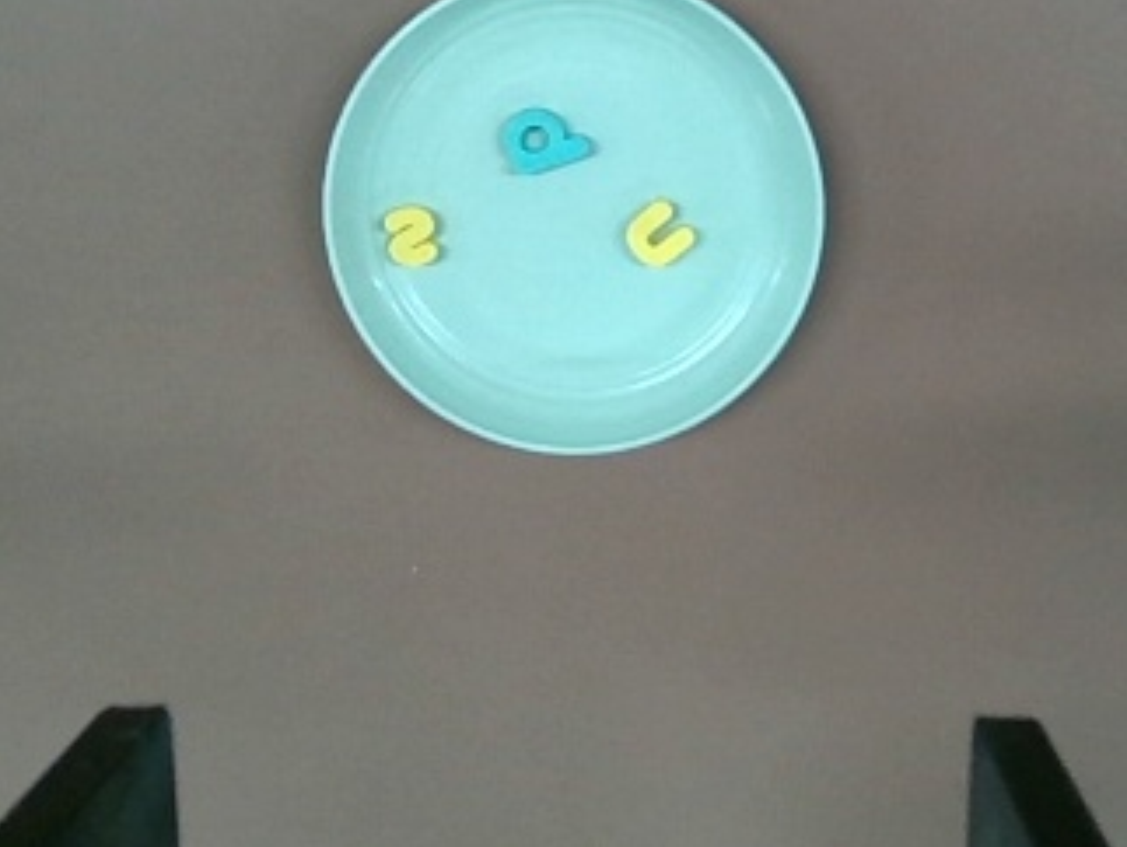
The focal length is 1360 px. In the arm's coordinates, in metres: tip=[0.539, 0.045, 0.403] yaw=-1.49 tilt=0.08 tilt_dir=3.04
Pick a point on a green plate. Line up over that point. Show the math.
Green plate: pixel (736, 316)
Spot straight below the gripper: (651, 206)
Gap right in the picture ≈ 0.034 m
Gap up in the picture ≈ -0.046 m
Picture right, in the arm's axes = (cos(yaw), sin(yaw)) = (cos(-1.49), sin(-1.49)) = (0.081, -0.997)
Picture up, in the arm's axes = (-sin(yaw), cos(yaw)) = (0.997, 0.081)
Move = gap right * picture right + gap up * picture up = 0.034 * (0.081, -0.997) + (-0.046) * (0.997, 0.081) = (-0.043, -0.038) m
New position = tip + move = (0.539, 0.045) + (-0.043, -0.038) = (0.496, 0.007) m
Length of the move = sqrt((-0.043)^2 + (-0.038)^2) = 0.057 m
Lined up already (within 0.02 m)? 0.057 >= 0.02, so no
